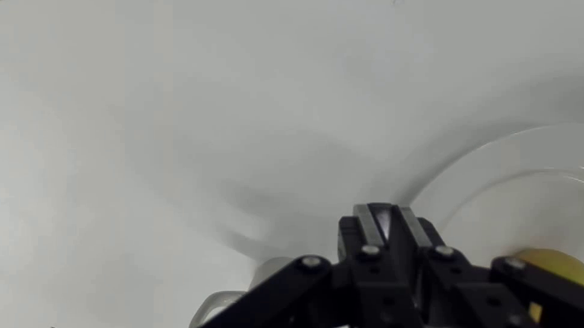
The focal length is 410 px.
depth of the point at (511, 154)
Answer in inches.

12.1 in.

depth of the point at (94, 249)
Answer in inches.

14.6 in.

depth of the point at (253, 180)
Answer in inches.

13.5 in.

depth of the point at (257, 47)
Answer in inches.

12.0 in.

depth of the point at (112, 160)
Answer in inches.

13.4 in.

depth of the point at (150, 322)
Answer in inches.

15.6 in.

